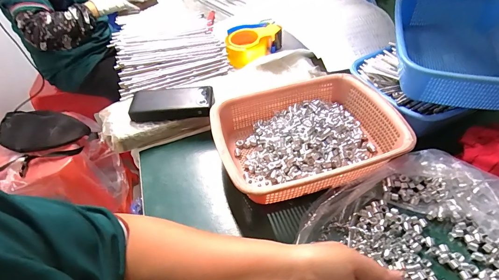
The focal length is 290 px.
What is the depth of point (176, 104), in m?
0.55
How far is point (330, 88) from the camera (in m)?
0.47
